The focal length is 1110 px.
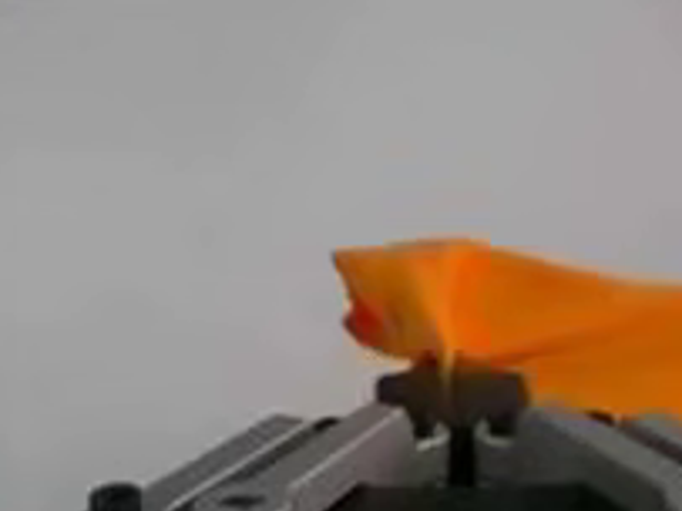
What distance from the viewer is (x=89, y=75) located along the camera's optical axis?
424 millimetres

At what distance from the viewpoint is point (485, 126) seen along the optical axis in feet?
1.34

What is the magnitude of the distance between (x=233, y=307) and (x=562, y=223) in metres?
0.11

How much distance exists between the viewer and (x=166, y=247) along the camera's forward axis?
1.140ft

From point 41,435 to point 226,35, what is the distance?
21.7 cm

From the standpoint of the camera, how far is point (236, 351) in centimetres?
31.4

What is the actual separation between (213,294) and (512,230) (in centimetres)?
10.0

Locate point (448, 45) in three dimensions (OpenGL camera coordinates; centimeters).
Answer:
(4.5, 8.8, -45.6)

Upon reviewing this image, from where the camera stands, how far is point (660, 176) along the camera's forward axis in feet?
1.28

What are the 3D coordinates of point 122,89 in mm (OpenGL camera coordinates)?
(-82, 63, -418)

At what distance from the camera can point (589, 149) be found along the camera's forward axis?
40.0 cm

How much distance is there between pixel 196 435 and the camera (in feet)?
0.95

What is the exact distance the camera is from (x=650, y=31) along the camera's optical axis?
474mm

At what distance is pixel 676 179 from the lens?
388 mm

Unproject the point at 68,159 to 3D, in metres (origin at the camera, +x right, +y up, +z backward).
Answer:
(-0.092, 0.033, -0.380)

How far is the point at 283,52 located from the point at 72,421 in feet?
0.66

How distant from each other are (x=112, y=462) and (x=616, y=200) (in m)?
0.19
